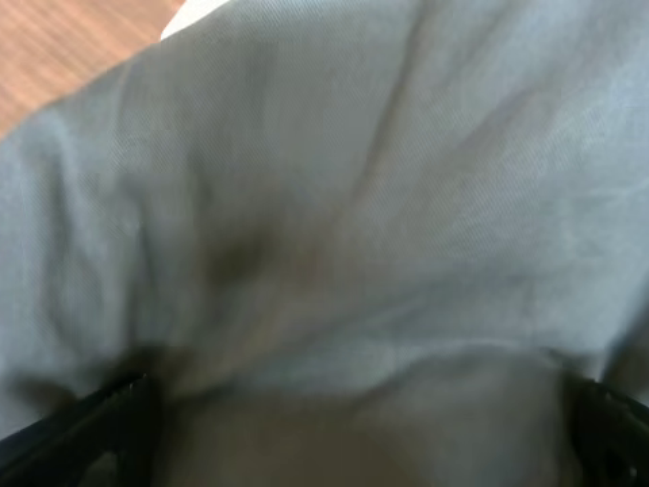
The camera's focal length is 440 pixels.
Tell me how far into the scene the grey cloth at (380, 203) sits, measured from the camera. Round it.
0.09 metres
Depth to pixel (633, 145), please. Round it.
0.09 metres
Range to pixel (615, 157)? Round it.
0.09 metres
